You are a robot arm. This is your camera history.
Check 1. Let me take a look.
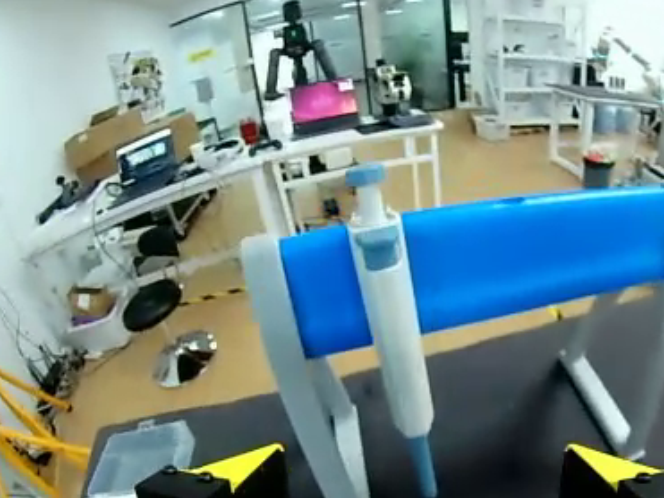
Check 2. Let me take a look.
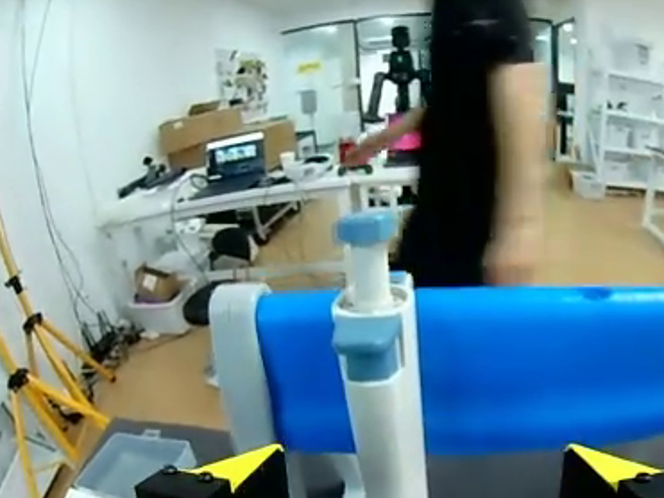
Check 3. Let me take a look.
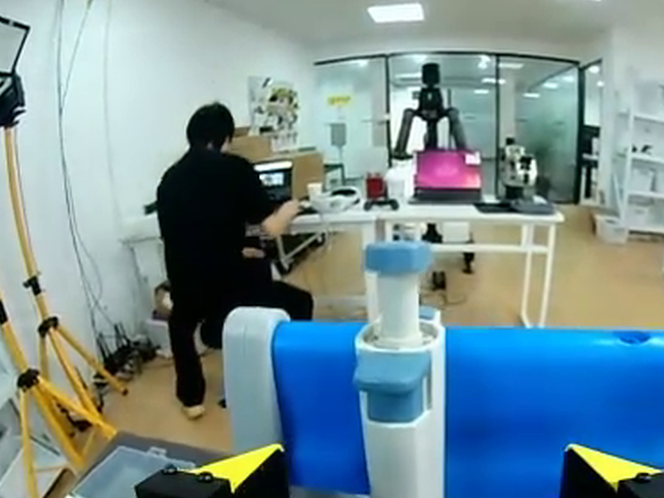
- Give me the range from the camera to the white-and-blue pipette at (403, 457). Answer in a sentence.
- Measured from the camera, the white-and-blue pipette at (403, 457) is 3.5 inches away.
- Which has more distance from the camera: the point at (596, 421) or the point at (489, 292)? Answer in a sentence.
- Between the point at (489, 292) and the point at (596, 421), the object deeper in the scene is the point at (489, 292).
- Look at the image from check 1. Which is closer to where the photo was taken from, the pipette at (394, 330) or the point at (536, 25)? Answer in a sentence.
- Between the pipette at (394, 330) and the point at (536, 25), the one closer to the camera is the pipette at (394, 330).
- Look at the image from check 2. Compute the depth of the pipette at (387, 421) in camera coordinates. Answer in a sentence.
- As far as I can tell, the pipette at (387, 421) is 4.1 inches from the camera.
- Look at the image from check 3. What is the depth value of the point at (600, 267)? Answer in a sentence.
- The z-distance from the camera to the point at (600, 267) is 102.2 inches.
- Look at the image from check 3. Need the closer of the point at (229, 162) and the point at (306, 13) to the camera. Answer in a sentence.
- Of the point at (229, 162) and the point at (306, 13), the one in front from the camera's view is the point at (229, 162).
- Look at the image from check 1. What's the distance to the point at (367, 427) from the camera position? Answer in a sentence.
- The point at (367, 427) lies at roughly 15.0 inches from the camera.
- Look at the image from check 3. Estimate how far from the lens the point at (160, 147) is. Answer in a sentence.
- Along the camera's viewing axis, the point at (160, 147) is 105.9 inches out.
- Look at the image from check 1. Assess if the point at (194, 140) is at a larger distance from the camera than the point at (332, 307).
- Yep
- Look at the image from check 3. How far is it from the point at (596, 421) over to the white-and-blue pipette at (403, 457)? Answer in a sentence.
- Between the point at (596, 421) and the white-and-blue pipette at (403, 457), the distance is 2.9 inches.
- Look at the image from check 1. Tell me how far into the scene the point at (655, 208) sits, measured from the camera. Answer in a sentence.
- The camera depth at the point at (655, 208) is 7.3 inches.
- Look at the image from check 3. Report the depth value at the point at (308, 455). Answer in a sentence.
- The estimated depth of the point at (308, 455) from the camera is 5.2 inches.
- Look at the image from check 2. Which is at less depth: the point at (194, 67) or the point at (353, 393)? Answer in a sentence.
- Comparing how far the point at (194, 67) and the point at (353, 393) are from the camera, the nearer is the point at (353, 393).
